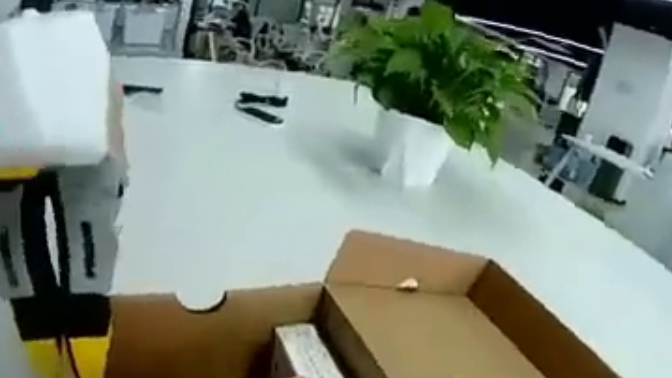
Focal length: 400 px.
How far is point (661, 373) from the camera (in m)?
0.37
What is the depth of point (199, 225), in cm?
41.9
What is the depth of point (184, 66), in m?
1.27
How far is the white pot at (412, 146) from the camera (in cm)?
72.8
